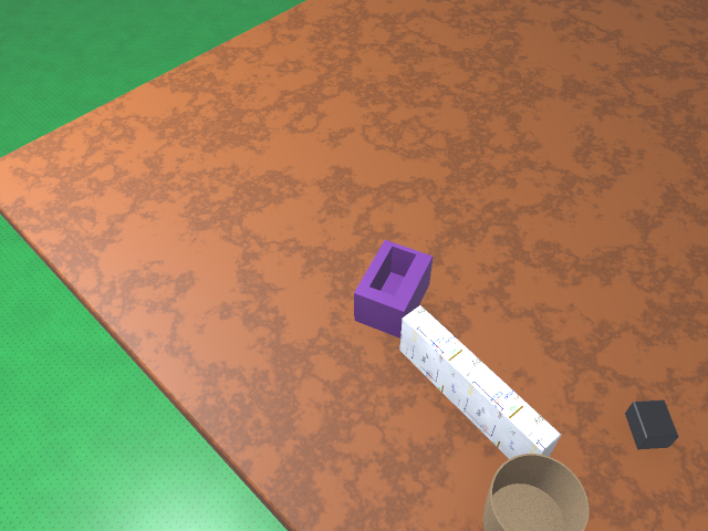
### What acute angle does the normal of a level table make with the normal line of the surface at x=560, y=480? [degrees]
88°

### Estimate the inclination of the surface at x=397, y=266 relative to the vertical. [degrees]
0°

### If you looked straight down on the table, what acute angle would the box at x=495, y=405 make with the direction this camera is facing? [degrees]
39°

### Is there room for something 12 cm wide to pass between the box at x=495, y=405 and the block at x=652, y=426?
no

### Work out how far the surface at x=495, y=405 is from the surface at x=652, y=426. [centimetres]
14 cm

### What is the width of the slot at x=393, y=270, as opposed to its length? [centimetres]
3 cm

